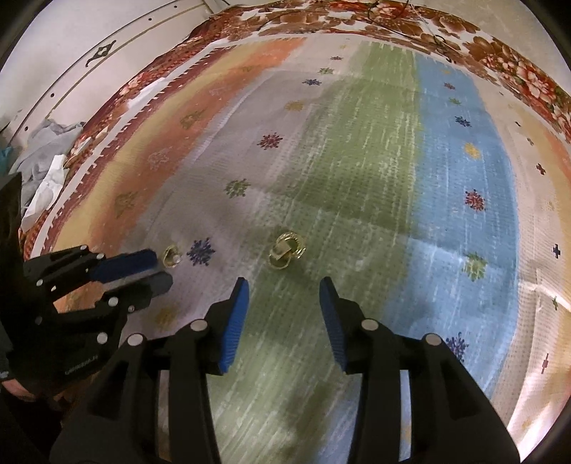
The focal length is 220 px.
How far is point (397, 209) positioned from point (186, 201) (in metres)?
0.173

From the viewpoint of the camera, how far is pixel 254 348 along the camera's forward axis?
0.121 m

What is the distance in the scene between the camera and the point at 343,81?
8.92 inches

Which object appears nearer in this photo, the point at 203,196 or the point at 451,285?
the point at 451,285

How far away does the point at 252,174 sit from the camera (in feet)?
0.585

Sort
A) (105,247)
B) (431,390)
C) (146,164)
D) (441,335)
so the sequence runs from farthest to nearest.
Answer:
(146,164)
(105,247)
(441,335)
(431,390)

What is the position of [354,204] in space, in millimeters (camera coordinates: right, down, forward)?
(49, -19, 150)

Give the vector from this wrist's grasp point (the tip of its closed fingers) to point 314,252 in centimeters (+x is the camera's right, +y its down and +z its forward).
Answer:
(1.8, -2.3, 1.2)

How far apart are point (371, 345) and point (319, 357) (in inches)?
2.27

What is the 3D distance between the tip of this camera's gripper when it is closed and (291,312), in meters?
0.013

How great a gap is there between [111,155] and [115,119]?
18.1 centimetres

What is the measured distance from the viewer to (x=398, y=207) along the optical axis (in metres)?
0.143

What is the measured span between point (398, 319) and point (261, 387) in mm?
93

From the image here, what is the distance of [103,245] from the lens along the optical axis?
0.178m

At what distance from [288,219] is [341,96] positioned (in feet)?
0.549

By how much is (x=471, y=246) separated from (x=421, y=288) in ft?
0.185

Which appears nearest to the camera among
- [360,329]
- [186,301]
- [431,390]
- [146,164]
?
[431,390]

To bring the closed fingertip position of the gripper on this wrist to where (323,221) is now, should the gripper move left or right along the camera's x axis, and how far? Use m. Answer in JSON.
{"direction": "right", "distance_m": 0.025}

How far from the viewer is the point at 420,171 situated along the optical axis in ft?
0.496

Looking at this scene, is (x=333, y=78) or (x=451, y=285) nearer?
(x=451, y=285)

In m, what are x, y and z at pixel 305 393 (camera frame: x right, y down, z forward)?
(0.012, 0.096, 0.104)

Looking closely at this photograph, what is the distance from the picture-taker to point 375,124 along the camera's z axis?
18.2 cm

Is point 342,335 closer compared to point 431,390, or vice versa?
point 431,390

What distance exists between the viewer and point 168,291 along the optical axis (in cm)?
14.6

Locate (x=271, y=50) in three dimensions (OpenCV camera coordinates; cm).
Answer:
(-2.8, -35.8, 32.4)

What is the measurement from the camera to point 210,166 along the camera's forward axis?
19.3cm

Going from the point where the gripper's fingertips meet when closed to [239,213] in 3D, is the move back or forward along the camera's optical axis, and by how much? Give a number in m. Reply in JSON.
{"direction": "forward", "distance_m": 0.034}
